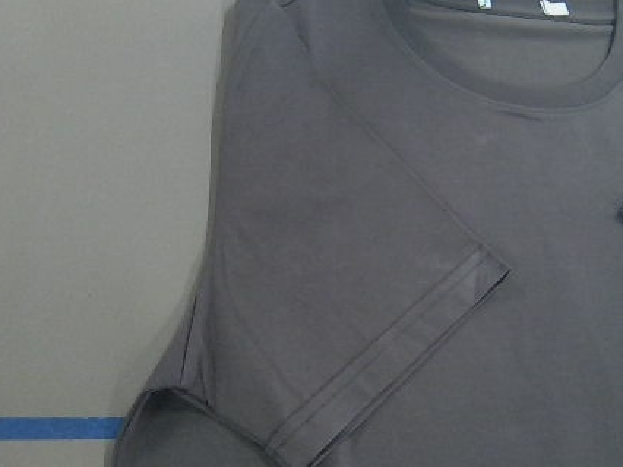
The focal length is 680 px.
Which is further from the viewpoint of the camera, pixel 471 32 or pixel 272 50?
pixel 471 32

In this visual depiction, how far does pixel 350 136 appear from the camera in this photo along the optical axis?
0.414m

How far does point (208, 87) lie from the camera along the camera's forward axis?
0.411 m

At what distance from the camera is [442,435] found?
0.342 meters

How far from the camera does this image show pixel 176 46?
1.373 feet

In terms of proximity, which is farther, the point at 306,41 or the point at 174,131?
the point at 306,41

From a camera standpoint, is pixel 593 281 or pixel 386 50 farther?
pixel 386 50

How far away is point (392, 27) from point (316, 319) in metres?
0.212

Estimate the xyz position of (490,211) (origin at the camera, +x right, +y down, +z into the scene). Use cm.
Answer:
(10.8, -1.3, 40.8)

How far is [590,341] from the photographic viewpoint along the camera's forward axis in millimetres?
380

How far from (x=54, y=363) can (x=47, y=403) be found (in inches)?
0.75

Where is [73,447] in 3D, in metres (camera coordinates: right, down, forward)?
(-0.110, 0.099, 0.313)

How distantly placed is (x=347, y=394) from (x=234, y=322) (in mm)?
68

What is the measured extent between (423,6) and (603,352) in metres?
0.255

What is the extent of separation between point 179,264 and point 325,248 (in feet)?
0.262

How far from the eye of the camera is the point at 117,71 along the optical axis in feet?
1.325

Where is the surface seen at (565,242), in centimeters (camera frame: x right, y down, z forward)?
(15.3, 0.5, 40.7)

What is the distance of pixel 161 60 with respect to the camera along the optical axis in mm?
412

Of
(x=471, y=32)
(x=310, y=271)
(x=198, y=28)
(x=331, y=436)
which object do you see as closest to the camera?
(x=331, y=436)

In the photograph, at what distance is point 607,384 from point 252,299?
0.203 metres

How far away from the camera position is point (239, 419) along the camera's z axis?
0.328 meters

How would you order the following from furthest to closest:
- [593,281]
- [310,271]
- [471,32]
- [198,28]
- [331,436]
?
[471,32] > [198,28] > [593,281] > [310,271] > [331,436]

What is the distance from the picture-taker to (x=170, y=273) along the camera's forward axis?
358 mm
